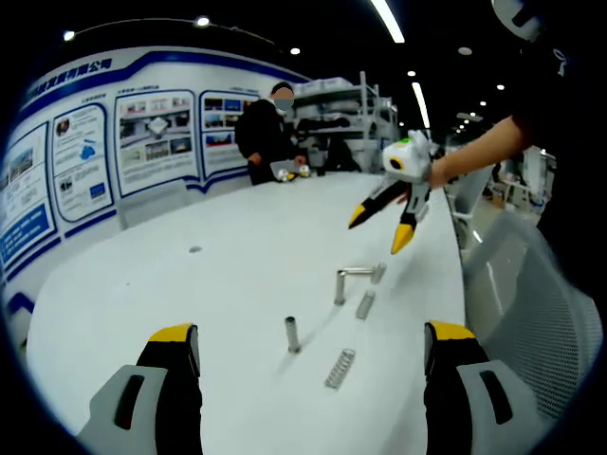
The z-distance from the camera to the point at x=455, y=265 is 13.9 in.
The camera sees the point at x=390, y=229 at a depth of 21.7 in.
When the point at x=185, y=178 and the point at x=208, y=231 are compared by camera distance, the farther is the point at x=185, y=178.
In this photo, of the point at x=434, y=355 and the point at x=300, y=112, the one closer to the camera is the point at x=434, y=355.
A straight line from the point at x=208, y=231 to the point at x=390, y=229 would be 22.0 in long.
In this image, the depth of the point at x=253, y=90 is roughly 87.8 in.
